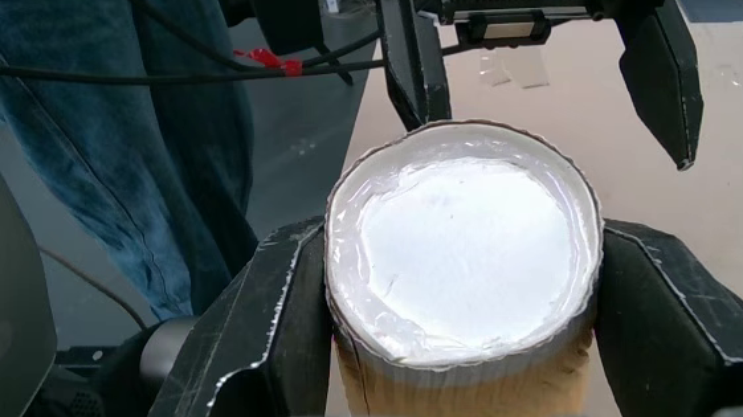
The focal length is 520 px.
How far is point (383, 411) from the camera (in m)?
0.090
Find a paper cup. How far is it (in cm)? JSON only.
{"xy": [466, 228], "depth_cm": 9.8}
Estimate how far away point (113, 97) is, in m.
0.632
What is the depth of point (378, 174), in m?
0.105
